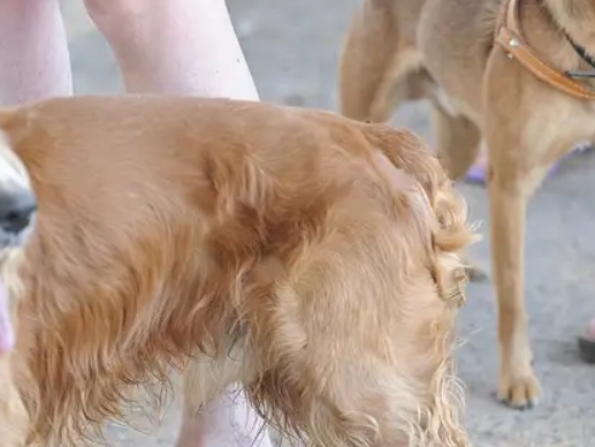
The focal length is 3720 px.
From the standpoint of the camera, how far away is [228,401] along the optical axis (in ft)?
19.1

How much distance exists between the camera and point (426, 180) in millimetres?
5173

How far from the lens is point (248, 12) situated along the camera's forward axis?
12367 millimetres

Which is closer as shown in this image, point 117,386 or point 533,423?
point 117,386

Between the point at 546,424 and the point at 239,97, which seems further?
the point at 546,424

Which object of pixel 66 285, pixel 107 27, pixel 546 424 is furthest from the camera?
pixel 546 424

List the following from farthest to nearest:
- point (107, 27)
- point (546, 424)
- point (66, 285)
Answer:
point (546, 424)
point (107, 27)
point (66, 285)

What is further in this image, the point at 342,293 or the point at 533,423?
the point at 533,423

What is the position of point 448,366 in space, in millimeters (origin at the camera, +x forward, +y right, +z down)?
(5246, 213, 202)

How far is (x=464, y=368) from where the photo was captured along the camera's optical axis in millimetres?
7657

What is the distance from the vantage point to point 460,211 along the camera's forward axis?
17.2ft

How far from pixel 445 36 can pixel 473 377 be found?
2.93 ft

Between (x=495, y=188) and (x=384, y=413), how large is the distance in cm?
247

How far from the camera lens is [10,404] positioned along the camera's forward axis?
4747 mm

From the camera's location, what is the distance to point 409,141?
5.24m

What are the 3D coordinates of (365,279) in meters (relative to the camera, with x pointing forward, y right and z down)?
(4.94, 0.09, 0.07)

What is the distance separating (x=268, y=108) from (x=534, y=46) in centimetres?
233

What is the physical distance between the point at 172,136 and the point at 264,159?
13cm

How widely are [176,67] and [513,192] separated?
1.88 m

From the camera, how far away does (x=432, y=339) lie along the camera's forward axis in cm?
513

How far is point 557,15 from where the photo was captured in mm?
7342

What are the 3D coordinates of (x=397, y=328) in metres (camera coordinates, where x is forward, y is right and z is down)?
(5.04, 0.14, 0.14)

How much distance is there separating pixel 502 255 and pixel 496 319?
415mm
